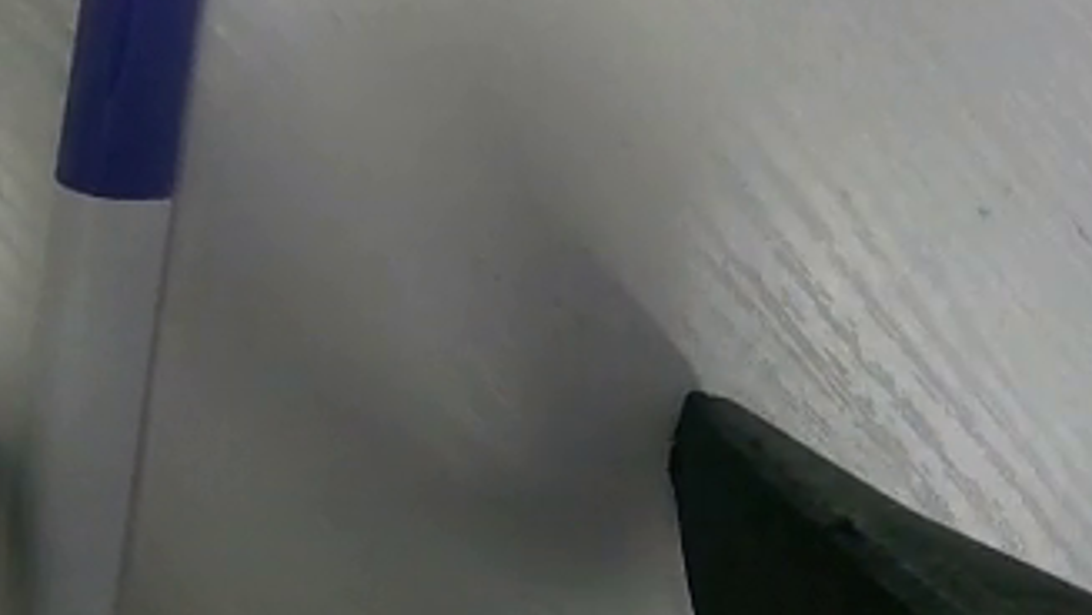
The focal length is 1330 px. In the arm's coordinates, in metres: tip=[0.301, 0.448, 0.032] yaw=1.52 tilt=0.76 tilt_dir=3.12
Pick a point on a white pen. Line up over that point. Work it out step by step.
White pen: pixel (118, 155)
Going straight down, the gripper lands at: (322, 431)
Offset right in the picture ≈ -0.021 m
Offset up in the picture ≈ 0.032 m
Picture right, in the arm's axes = (cos(yaw), sin(yaw)) = (cos(1.52), sin(1.52)) = (0.051, 0.999)
Picture up, in the arm's axes = (-sin(yaw), cos(yaw)) = (-0.999, 0.051)
Move = offset right × picture right + offset up × picture up = -0.021 × (0.051, 0.999) + 0.032 × (-0.999, 0.051) = (-0.033, -0.019) m
New position = tip + move = (0.301, 0.448) + (-0.033, -0.019) = (0.268, 0.429) m
Length of the move = √((-0.033)² + (-0.019)²) = 0.038 m
Lined up before the move (within 0.02 m)? 0.038 ≥ 0.02, so no
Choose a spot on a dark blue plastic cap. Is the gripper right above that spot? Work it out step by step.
Dark blue plastic cap: pixel (135, 51)
Going straight down, the gripper lands at: (322, 431)
Offset right in the picture ≈ -0.018 m
Offset up in the picture ≈ 0.043 m
Picture right, in the arm's axes = (cos(yaw), sin(yaw)) = (cos(1.52), sin(1.52)) = (0.051, 0.999)
Picture up, in the arm's axes = (-sin(yaw), cos(yaw)) = (-0.999, 0.051)
Move = offset right × picture right + offset up × picture up = -0.018 × (0.051, 0.999) + 0.043 × (-0.999, 0.051) = (-0.044, -0.016) m
New position = tip + move = (0.301, 0.448) + (-0.044, -0.016) = (0.257, 0.432) m
Length of the move = √((-0.044)² + (-0.016)²) = 0.047 m
Lined up (within 0.02 m)? 0.047 ≥ 0.02, so no
